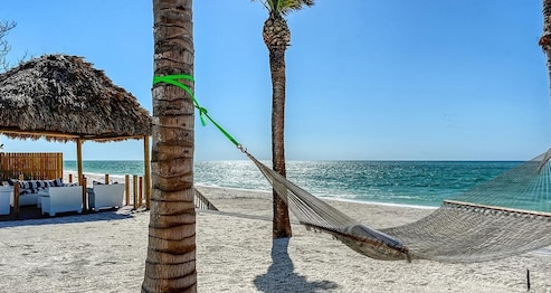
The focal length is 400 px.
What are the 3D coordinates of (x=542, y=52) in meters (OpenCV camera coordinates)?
(2.18, -0.77, 3.29)

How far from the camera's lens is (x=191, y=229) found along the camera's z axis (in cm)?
186

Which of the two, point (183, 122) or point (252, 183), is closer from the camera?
point (183, 122)

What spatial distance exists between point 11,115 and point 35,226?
1.94 m

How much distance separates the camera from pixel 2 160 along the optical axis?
32.2 feet

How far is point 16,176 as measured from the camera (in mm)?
9975

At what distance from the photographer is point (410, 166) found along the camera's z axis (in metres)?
52.4

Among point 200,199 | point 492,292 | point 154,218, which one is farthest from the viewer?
point 200,199

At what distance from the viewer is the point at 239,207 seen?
9.20 m

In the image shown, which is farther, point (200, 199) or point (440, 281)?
point (200, 199)

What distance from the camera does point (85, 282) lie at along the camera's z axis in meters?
3.31

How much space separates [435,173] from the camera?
35272mm

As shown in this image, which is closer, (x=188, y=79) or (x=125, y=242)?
(x=188, y=79)

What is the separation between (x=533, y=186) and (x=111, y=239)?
477 cm

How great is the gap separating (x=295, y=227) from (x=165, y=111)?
4.55 metres

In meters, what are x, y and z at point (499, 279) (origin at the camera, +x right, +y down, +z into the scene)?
(2.08, 1.23, 3.76)

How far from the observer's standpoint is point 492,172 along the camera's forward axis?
35.3m

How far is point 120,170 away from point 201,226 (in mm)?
46058

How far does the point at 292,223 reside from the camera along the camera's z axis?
639 cm

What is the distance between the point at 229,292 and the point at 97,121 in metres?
5.57

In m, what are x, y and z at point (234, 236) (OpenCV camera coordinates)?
(-0.57, 1.23, 5.44)

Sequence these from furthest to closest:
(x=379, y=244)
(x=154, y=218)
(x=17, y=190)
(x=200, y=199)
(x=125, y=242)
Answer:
(x=200, y=199)
(x=17, y=190)
(x=125, y=242)
(x=379, y=244)
(x=154, y=218)

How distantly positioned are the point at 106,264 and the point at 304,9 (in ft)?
14.5
